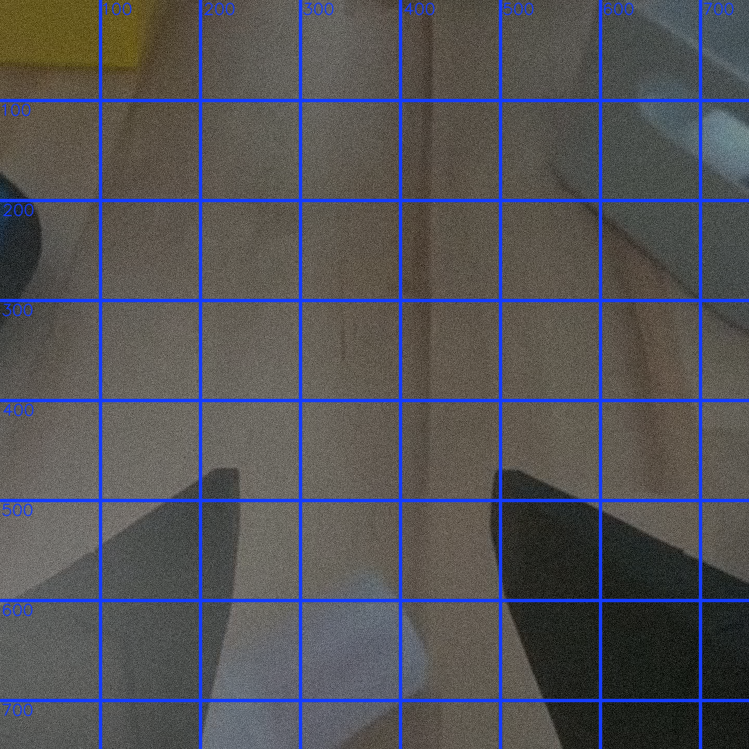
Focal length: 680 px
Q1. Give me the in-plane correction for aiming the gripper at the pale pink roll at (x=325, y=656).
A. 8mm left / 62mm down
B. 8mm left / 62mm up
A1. A

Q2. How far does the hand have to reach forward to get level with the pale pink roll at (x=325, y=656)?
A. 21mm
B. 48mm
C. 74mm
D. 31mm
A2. D

